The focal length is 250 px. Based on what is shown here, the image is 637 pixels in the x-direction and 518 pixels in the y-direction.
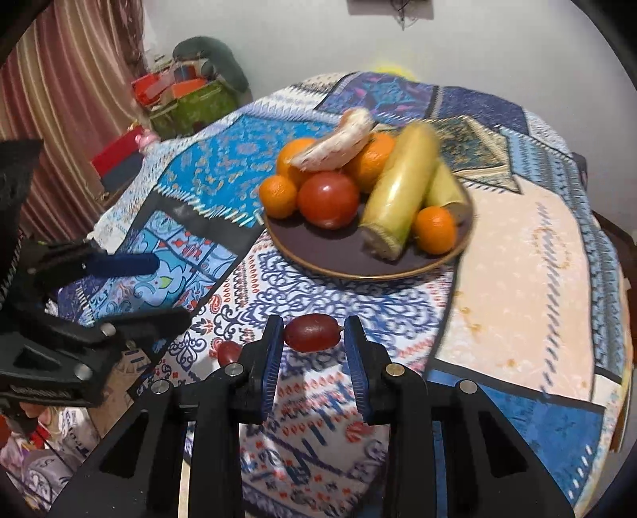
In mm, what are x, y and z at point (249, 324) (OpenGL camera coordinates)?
(-43, -42, -167)

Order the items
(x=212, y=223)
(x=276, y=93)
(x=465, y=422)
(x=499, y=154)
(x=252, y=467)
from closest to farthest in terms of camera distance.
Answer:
(x=465, y=422) → (x=252, y=467) → (x=212, y=223) → (x=499, y=154) → (x=276, y=93)

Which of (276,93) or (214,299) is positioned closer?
(214,299)

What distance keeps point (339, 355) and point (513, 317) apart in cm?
13.4

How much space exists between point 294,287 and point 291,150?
126 millimetres

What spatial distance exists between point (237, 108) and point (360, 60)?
2.889 ft

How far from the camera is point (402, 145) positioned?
0.535 ft

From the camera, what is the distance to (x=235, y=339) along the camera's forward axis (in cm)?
16.1

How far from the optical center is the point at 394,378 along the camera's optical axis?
7.0 centimetres

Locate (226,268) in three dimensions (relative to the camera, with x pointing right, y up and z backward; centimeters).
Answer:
(-7.2, -0.4, -20.3)

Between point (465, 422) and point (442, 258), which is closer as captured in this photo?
point (465, 422)

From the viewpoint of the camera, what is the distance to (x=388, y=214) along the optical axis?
154mm

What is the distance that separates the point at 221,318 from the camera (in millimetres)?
172

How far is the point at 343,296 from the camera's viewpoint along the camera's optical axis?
0.170m

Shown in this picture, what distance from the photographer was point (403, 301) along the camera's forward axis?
0.157 metres

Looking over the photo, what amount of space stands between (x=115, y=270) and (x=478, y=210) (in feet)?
1.034

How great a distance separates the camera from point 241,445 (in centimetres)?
11.1

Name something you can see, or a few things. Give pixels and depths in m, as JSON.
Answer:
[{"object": "tomato", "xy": [329, 200], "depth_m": 0.178}, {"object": "plate", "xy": [342, 263], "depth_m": 0.177}, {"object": "held grape", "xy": [313, 332], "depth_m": 0.108}, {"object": "tablecloth", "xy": [518, 255], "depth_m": 0.160}]
